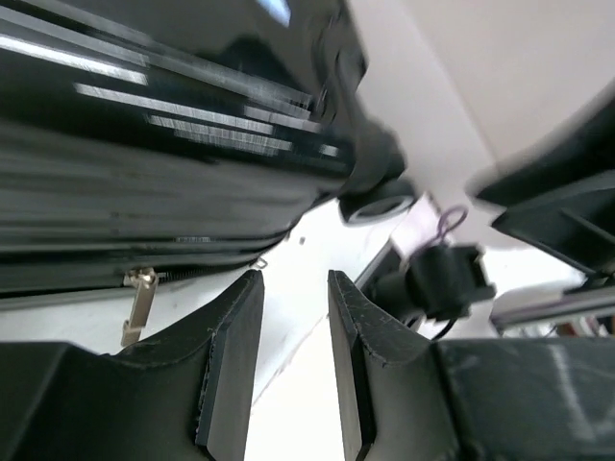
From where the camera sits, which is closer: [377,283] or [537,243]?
[537,243]

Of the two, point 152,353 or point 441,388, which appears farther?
point 152,353

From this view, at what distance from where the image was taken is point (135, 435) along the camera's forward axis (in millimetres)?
50

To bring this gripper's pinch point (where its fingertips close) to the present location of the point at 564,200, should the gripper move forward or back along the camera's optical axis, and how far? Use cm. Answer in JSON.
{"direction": "forward", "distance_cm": 4.2}

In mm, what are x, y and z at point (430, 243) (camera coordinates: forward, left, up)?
(695, -223, -14)

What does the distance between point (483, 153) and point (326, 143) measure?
588 mm

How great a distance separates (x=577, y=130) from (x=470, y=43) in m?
0.466

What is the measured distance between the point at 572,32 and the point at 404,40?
0.244 meters

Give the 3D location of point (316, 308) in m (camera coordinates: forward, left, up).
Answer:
(0.434, -0.007, -0.084)

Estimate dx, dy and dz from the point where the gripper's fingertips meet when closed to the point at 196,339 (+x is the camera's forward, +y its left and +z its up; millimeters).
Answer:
(-70, 18, -6)

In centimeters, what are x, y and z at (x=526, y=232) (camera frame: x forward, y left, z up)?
(20.4, -11.8, 0.2)

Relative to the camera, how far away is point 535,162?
210 millimetres

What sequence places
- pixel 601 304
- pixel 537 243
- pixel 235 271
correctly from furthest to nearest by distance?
pixel 601 304, pixel 235 271, pixel 537 243

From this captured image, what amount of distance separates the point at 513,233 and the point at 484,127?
51.7 cm

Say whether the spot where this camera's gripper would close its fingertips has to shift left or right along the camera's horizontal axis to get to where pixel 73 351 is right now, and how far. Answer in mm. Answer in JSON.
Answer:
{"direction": "left", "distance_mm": 18}

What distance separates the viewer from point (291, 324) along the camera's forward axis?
0.402 meters

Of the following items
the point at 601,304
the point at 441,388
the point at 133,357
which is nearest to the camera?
the point at 441,388

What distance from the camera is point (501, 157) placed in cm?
65.5

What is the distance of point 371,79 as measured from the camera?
70.3cm

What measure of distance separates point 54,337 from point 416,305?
36.3cm

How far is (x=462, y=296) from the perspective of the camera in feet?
1.331

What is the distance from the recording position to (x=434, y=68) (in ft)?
2.100

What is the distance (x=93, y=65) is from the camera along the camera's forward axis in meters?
0.109

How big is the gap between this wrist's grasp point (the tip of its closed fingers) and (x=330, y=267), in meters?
0.329

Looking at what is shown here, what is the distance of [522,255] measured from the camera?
17.99 inches

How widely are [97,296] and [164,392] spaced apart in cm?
27.6
